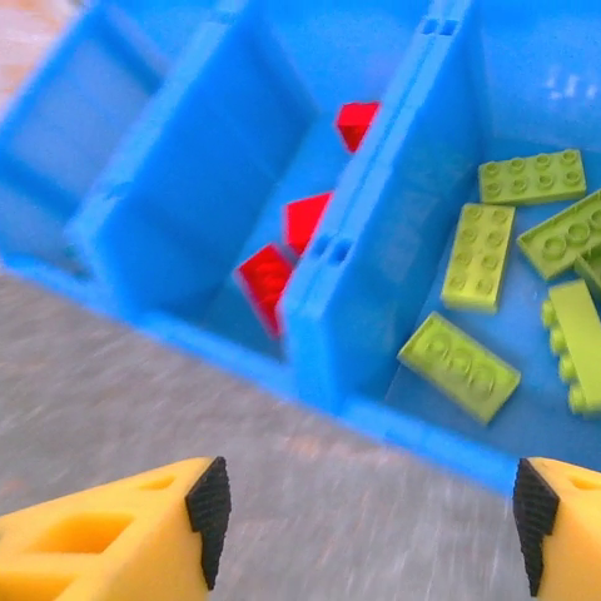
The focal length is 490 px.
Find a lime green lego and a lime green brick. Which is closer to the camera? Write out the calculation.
Lime green lego: pixel (441, 351), depth ≈ 28.7 cm
Lime green brick: pixel (587, 366), depth ≈ 24.0 cm
Compare the depths: 24.0 < 28.7
Closer to the camera: lime green brick
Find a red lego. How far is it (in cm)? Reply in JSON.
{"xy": [357, 115], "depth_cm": 35.3}
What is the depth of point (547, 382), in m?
0.272
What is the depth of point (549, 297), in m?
0.262
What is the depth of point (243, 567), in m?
0.286
